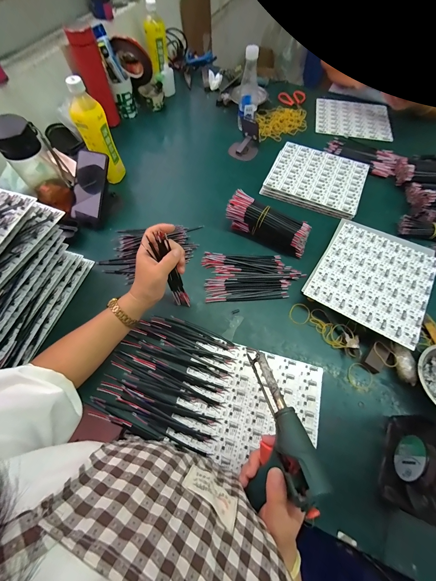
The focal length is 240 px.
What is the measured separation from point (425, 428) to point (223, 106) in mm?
1044

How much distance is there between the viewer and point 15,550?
0.151 metres

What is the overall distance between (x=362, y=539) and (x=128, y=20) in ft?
4.614

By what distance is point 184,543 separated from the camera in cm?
18.9

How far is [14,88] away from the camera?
0.560 meters

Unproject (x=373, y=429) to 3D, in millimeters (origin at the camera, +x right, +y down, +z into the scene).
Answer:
(263, 235, 402)

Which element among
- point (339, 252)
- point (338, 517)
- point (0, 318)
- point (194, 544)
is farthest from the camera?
point (339, 252)

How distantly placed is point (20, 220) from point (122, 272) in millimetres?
202

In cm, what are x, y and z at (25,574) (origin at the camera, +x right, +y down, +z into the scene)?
(-11.9, 17.5, 14.7)

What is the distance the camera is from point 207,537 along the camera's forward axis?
0.199m

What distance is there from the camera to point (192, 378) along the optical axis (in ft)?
1.412

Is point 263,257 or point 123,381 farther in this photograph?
point 263,257

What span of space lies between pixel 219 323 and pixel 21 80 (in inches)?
29.20

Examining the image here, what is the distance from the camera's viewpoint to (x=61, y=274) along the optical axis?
47.4 centimetres

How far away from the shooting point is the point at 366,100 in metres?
0.865

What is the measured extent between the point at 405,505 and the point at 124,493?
0.368 m

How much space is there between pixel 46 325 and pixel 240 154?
68.6 centimetres

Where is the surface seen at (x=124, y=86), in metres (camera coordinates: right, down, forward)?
(-0.296, -0.642, 0.748)

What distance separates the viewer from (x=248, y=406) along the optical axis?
411 mm

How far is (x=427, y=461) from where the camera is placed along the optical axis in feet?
0.993

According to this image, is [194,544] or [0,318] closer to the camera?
[194,544]

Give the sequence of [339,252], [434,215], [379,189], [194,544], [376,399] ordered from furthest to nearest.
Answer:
1. [379,189]
2. [434,215]
3. [339,252]
4. [376,399]
5. [194,544]
